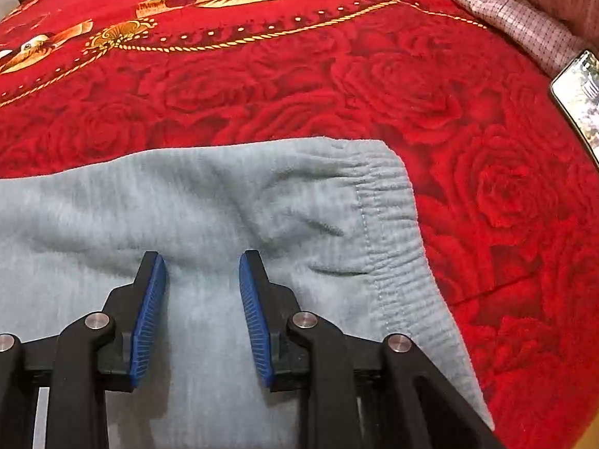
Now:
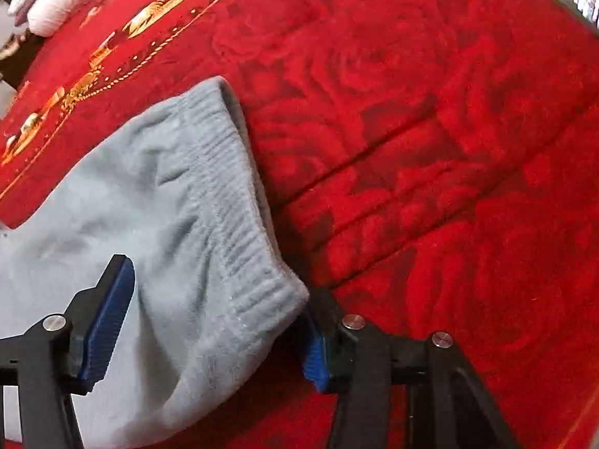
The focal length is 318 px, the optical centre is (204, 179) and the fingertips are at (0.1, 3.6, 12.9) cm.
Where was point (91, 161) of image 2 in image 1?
[180, 171]
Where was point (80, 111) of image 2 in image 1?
[117, 61]
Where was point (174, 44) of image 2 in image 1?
[273, 44]
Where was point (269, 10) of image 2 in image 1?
[402, 73]
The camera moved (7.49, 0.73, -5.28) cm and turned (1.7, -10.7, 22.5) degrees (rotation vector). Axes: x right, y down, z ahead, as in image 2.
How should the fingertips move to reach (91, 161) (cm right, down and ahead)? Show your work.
Match in image 1: (180, 171)
Lens distortion: small
Corrected for the turn = (180, 171) rotated by (-1.7, 10.7, -22.5) degrees = (239, 178)
Shift in x = 239 - 91 = 148 px
Pixels from centre = 239 - 204 = 35 px
Depth = (focal length · move right - pixels from centre · move ahead) / shift = (318 · 7.49 - 35 · (-5.28)) / 148 = (2381.82 - (-184.8)) / 148 = 2566.62 / 148 = 17.3 cm
Right of the camera ≈ -6.5 cm
Down from the camera ≈ -1.0 cm
Offset = (right, down, depth) - fingertips = (-6.5, -1.0, 17.3) - (0.1, 3.6, 12.9) = (-6.6, -4.6, 4.4) cm
Between the fingers? no
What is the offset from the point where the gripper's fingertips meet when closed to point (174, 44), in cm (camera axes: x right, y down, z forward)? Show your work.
Match in image 1: (273, 44)
Lens distortion: noticeable, but triangulation still works here
Corrected for the turn = (273, 44) rotated by (-1.7, 10.7, -22.5) degrees = (277, 21)
Shift in x = 277 - 174 = 103 px
Pixels from centre = 277 - 204 = 73 px
Depth = (focal length · move right - pixels from centre · move ahead) / shift = (318 · 7.49 - 73 · (-5.28)) / 103 = (2381.82 - (-385.44)) / 103 = 2767.26 / 103 = 26.9 cm
Right of the camera ≈ -2.7 cm
Down from the camera ≈ -12.2 cm
Offset = (right, down, depth) - fingertips = (-2.7, -12.2, 26.9) - (0.1, 3.6, 12.9) = (-2.8, -15.8, 14.0) cm
Between the fingers? no
